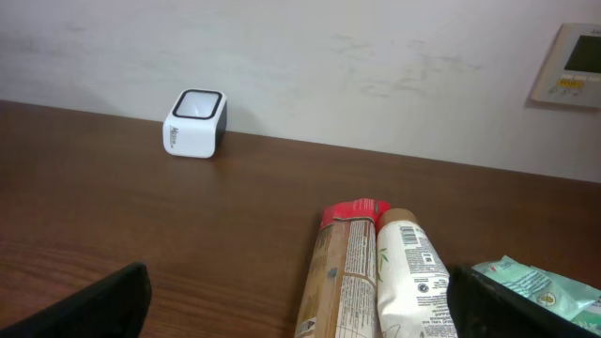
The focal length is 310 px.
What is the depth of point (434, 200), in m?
0.480
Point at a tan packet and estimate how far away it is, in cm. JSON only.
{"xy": [343, 281], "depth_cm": 25.6}
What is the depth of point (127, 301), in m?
0.083
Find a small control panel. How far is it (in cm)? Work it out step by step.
Location: (573, 64)
Opposite edges: (566, 103), (573, 24)
Size in the image = √((573 − 566)² + (103 − 24)²) = 79 px
Physical size ≈ 12.7 cm
Depth = focal length × physical size / size in the image = 310 × 12.7 / 79 = 49.8 cm
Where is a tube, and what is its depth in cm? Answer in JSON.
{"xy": [411, 276], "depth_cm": 23.9}
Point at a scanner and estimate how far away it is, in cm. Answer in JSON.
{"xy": [195, 122], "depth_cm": 51.8}
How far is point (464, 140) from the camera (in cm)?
58.8
